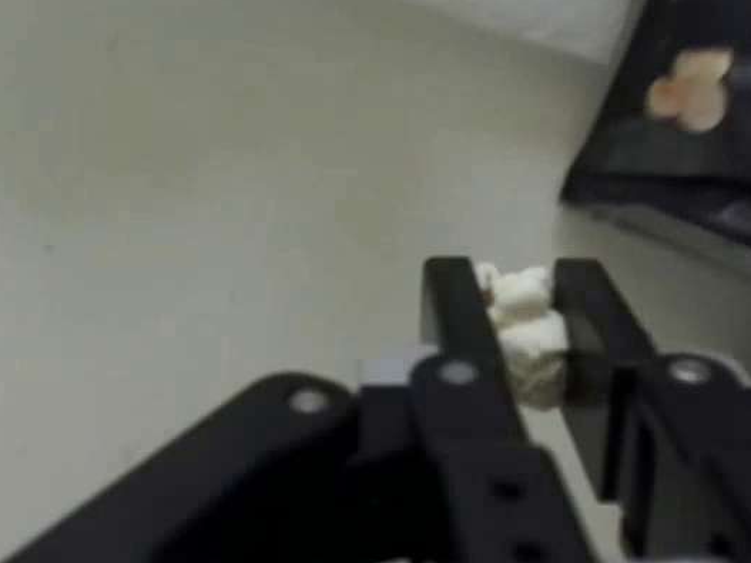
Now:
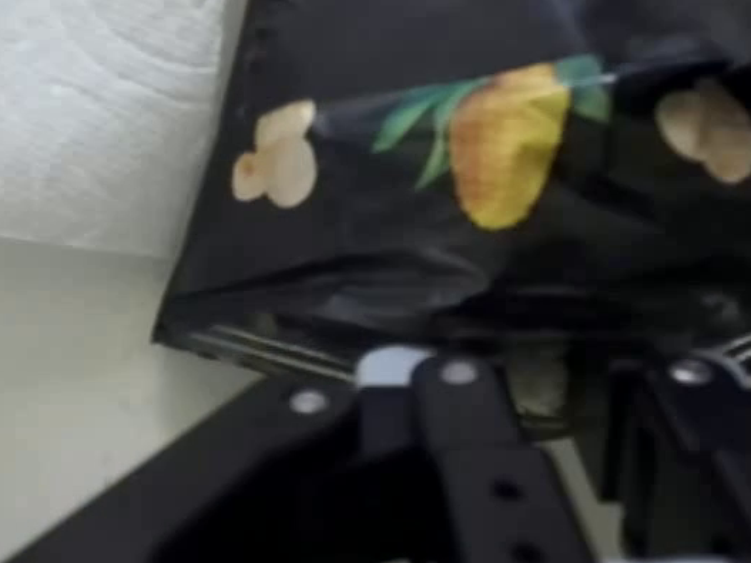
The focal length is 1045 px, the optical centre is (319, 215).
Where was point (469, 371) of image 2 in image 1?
on the gripper
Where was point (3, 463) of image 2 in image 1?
[453, 181]
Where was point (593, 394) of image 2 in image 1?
on the gripper
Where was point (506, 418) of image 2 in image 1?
on the gripper
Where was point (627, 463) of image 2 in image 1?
on the gripper
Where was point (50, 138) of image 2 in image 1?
out of view
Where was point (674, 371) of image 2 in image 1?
on the gripper
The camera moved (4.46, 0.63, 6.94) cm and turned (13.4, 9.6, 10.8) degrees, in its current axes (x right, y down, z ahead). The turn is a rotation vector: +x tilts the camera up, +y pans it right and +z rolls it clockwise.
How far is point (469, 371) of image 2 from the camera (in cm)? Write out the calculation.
In image 1: it moves with the camera, so can't triangulate
Depth ~ 12.8 cm
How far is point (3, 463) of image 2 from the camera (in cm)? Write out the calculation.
In image 1: (453, 181)
Lens distortion: small
With the camera's turn undone = (453, 181) rotated by (-13.4, -9.6, -10.8) degrees = (293, 418)
Shift in x = 293 - 3 = 290 px
Pixels from centre = 293 - 319 = -26 px
Depth = (focal length * move right - pixels from centre * move ahead) / shift = (1045 * 4.46 - (-26) * 6.94) / 290 = (4660.7 - (-180.44)) / 290 = 4841.14 / 290 = 16.7 cm
